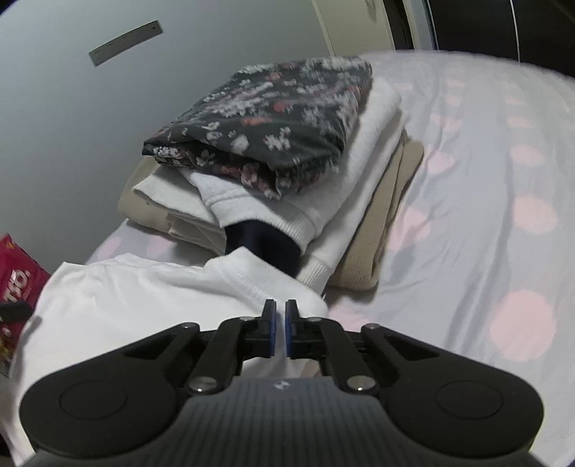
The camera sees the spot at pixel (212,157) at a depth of 207 mm.
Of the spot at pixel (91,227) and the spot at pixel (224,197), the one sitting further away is the spot at pixel (91,227).
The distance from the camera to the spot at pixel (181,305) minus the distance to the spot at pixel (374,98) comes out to -93 mm.
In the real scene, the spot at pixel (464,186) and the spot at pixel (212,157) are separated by 298 mm, point to point.
